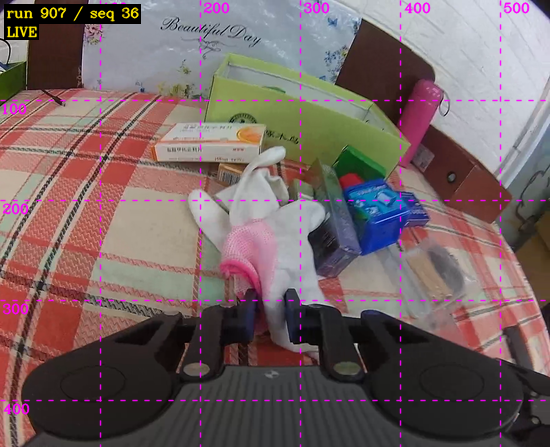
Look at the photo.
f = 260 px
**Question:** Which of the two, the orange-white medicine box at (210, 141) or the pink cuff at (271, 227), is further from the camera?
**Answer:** The orange-white medicine box

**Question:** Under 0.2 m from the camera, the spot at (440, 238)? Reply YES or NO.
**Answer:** NO

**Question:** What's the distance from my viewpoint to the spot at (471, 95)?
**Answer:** Roughly 0.433 m

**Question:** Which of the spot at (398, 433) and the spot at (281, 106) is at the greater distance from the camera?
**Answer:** The spot at (281, 106)

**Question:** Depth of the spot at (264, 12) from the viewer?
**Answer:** Roughly 0.306 m

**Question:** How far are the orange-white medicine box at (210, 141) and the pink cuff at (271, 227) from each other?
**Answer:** Roughly 0.130 m

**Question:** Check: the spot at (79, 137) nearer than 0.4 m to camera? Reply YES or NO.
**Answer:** YES

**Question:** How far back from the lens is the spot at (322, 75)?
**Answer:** Roughly 0.400 m

